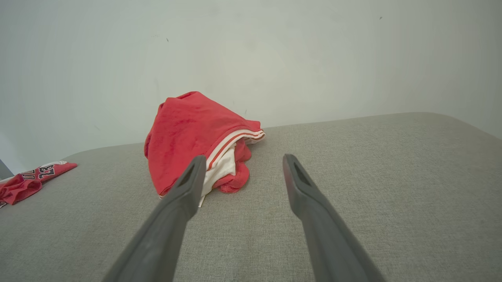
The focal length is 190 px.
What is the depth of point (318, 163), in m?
0.294
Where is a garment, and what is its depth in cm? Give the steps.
Position in the image: (197, 128)
Endpoints: (150, 132), (248, 172)
Size in pixels = sqrt((248 - 150)**2 + (172 - 132)**2) = 106 px
Real size ~ 14.6 cm
Distance = focal length * real size / size in pixels = 190 * 14.6 / 106 = 26.2 cm
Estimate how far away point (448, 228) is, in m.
0.178
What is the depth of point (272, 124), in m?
0.633
